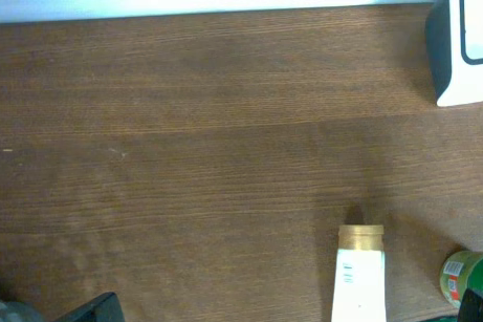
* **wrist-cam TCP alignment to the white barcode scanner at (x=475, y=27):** 0.192 m to the right, then 0.069 m up.
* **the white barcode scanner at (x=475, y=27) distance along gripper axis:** 0.326 m.
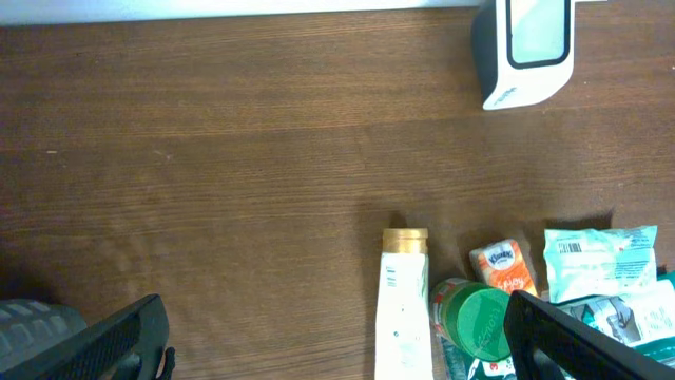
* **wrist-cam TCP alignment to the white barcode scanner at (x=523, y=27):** 0.195 m to the right, then 0.069 m up.
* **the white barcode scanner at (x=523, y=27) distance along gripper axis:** 0.328 m.
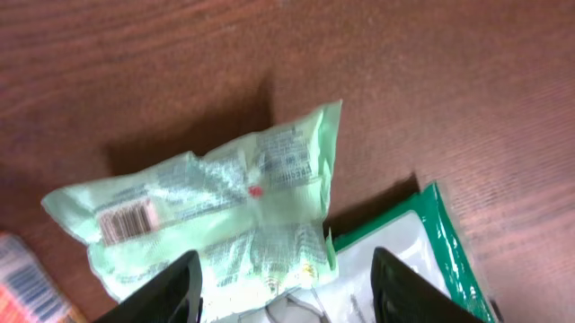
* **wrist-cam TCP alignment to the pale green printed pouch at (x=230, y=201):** 0.023 m to the left, then 0.006 m up.
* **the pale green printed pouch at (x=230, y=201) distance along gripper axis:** 0.029 m.
